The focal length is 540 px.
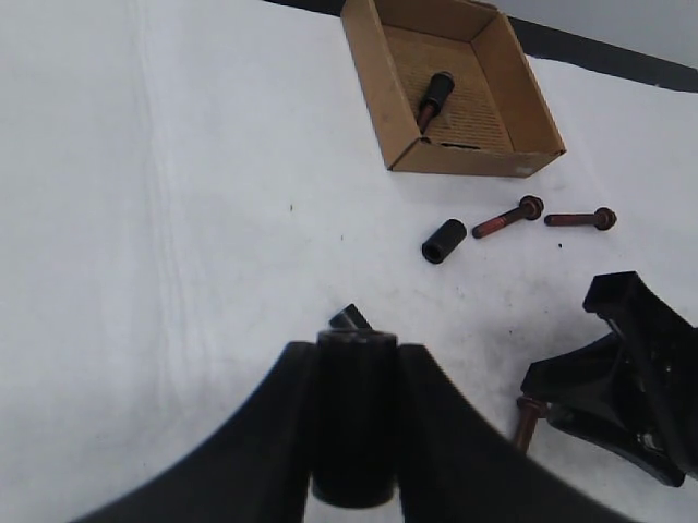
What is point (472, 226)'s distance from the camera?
40.7cm

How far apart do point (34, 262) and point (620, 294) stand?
0.269 meters

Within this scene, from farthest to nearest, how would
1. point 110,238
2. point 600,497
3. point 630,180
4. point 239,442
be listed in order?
point 630,180 > point 600,497 > point 110,238 > point 239,442

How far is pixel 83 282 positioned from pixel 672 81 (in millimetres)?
752

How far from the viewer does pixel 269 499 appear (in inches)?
2.45

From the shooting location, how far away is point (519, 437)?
1.103 ft

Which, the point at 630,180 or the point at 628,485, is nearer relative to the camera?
the point at 628,485

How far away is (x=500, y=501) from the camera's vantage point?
0.063 m

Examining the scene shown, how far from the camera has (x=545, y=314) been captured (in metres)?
0.400

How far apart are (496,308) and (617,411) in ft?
0.407

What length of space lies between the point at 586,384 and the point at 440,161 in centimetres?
18.1

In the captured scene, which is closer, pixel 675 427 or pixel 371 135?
pixel 675 427

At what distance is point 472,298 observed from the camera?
374mm

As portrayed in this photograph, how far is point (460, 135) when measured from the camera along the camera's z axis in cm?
44.7

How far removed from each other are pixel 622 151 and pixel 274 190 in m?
0.406

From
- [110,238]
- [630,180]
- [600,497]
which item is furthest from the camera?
[630,180]

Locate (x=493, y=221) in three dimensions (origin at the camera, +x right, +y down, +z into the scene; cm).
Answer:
(10.8, -1.2, 40.7)

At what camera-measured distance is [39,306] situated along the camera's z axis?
0.807 ft

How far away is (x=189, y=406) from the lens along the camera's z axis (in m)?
0.256

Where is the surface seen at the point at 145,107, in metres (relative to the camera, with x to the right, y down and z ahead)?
(-0.120, -0.077, 0.319)

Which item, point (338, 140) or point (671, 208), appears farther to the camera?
point (671, 208)

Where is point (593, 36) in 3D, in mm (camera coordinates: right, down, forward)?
(317, -263, 707)

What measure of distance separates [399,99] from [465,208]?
98mm
